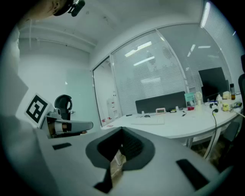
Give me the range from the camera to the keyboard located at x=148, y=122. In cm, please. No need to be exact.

54cm

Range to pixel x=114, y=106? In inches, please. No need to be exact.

95in

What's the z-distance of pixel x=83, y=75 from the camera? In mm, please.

1649mm

